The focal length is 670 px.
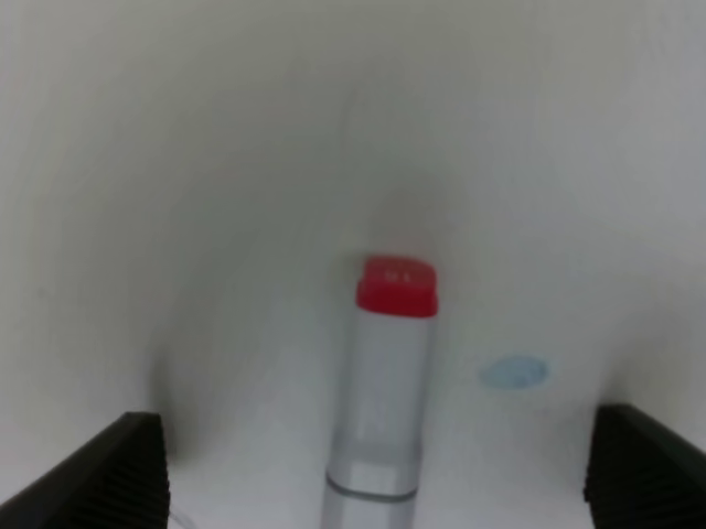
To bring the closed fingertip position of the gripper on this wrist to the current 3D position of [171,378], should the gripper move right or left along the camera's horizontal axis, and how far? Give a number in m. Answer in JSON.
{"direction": "left", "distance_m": 0.038}

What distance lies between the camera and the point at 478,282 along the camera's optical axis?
0.116 metres

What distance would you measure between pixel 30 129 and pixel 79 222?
17 mm

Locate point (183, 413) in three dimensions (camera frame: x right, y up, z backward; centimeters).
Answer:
(-3.3, -2.7, -12.7)

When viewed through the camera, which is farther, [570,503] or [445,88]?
[570,503]

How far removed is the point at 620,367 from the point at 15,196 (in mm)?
109

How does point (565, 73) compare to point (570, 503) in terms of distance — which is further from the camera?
point (570, 503)

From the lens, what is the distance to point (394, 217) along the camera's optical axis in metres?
0.113

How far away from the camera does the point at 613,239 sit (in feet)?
0.370

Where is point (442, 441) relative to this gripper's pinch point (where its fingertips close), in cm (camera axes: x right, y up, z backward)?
(1.2, -0.3, -0.3)

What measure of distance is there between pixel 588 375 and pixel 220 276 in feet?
0.223

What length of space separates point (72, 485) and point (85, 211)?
46 mm

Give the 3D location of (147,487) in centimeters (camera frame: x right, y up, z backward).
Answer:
(-3.5, -3.7, -11.2)

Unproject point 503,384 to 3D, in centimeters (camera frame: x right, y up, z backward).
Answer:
(2.6, -2.1, -12.2)

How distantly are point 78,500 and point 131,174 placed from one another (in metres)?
0.052

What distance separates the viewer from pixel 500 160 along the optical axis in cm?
10.9

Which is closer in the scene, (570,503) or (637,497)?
(637,497)

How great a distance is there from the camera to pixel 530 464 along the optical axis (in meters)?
0.127

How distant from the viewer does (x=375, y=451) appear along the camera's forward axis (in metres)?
0.121

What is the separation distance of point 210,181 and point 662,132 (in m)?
0.074

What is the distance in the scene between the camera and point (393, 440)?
0.398 ft

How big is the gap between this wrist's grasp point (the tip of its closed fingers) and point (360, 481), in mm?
9

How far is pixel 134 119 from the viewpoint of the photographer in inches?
4.33

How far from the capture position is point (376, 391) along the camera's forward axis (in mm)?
119
